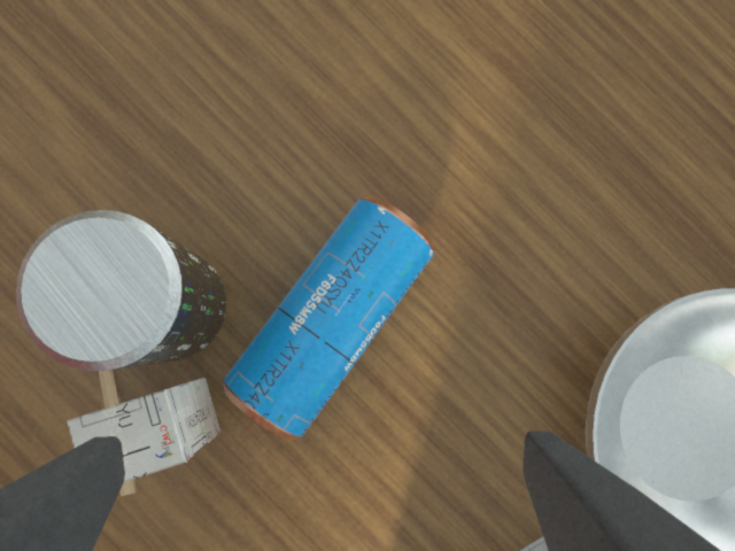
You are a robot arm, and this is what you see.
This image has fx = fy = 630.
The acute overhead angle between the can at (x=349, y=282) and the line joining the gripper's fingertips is 53°.
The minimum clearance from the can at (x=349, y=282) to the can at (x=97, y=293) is 21mm.
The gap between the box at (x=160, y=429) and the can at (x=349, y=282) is 14mm.
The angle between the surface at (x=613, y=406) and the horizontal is 33°.
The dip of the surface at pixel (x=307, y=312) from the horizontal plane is 24°.
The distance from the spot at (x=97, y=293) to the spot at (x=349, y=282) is 125mm.
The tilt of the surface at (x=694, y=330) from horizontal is 39°.
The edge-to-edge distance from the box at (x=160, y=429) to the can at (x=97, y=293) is 14mm.
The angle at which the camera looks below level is 83°.
